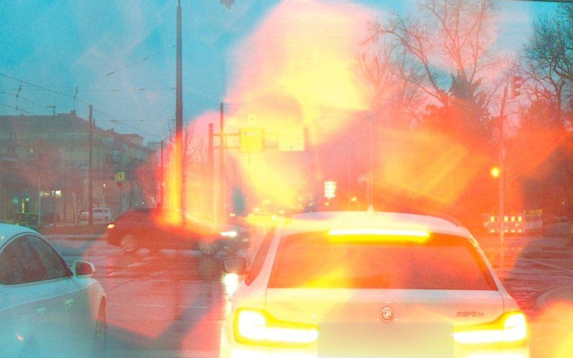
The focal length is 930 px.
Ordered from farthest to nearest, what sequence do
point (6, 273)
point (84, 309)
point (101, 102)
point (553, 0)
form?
point (101, 102) → point (553, 0) → point (84, 309) → point (6, 273)

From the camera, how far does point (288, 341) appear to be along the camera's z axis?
192 inches

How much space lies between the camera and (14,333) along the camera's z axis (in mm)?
5678

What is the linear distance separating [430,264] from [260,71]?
64.9m

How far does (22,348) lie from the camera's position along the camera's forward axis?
5.63 meters

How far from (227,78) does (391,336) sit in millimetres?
65090

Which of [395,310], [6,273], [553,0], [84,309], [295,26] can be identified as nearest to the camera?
[395,310]

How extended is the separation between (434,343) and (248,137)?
64832 mm

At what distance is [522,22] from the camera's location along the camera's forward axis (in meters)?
16.5

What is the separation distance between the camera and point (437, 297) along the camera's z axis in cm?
491

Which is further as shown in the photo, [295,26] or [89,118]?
[295,26]

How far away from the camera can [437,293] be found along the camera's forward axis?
16.0 ft

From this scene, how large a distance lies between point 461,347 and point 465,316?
158 mm

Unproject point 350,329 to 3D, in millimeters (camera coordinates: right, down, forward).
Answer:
(339, 756, 4874)

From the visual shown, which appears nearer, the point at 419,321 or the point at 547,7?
the point at 419,321

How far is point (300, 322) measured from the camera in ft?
16.1

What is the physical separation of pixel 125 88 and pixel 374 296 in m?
45.0

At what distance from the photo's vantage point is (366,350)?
482cm

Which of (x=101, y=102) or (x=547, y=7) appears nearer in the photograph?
(x=547, y=7)

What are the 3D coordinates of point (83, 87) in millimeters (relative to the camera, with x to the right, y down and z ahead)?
(-10435, -4504, 48365)

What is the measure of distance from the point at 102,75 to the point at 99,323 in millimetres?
41396

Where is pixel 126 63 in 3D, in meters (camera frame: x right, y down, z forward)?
(-8.28, -5.72, 48.77)

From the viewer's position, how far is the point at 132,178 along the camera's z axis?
48972 millimetres
